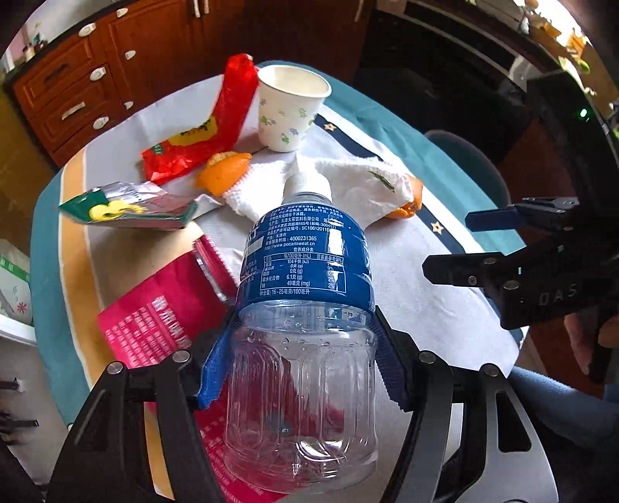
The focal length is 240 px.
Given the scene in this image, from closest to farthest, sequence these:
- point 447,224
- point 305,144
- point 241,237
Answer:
point 241,237
point 447,224
point 305,144

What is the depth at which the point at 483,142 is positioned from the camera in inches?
19.29

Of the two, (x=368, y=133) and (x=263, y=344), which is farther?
(x=368, y=133)

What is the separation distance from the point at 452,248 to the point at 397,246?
6.8 cm

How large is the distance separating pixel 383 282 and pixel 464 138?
651mm

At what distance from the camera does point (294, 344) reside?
80 millimetres

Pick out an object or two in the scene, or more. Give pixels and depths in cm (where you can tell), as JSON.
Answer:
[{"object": "Pocari Sweat bottle", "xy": [305, 309], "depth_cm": 8.6}, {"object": "reddish-brown wooden cabinet", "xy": [77, 89]}, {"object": "yellow band", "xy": [73, 240]}]

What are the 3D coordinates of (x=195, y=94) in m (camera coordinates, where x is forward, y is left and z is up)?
(0.305, 0.179, 0.259)

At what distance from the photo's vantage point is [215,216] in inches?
8.05

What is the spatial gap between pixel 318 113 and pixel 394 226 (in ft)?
0.626

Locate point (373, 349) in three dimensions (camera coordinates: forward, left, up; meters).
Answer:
(0.089, -0.029, -0.040)

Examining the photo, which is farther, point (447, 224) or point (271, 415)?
point (447, 224)

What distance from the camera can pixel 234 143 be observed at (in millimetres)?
231

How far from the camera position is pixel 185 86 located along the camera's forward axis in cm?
79.6

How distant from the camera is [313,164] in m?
0.227

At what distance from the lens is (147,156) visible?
221mm

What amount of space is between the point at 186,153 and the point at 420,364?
0.879 feet

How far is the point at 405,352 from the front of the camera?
78 millimetres
